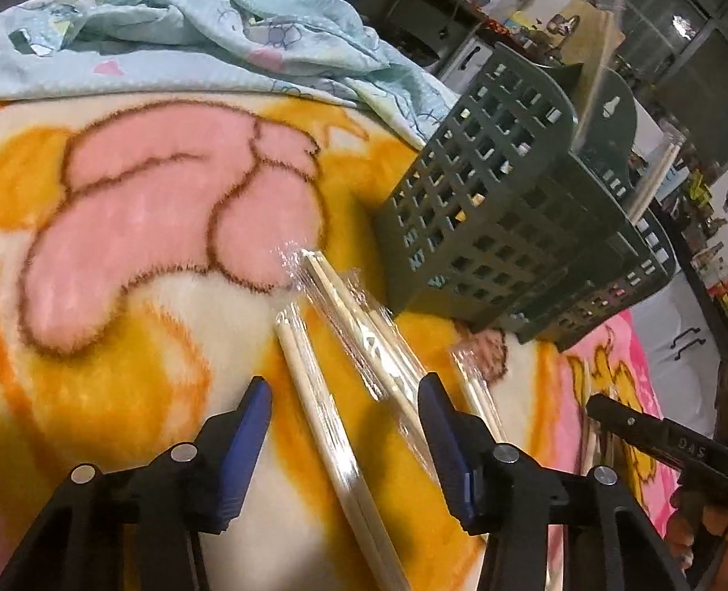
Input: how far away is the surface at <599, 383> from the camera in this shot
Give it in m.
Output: 0.262
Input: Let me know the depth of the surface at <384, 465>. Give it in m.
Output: 0.122
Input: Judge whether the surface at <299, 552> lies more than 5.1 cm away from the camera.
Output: yep
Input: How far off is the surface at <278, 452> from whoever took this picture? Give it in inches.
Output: 4.1
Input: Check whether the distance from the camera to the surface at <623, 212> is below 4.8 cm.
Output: nope
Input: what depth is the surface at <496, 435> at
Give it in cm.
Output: 15.2
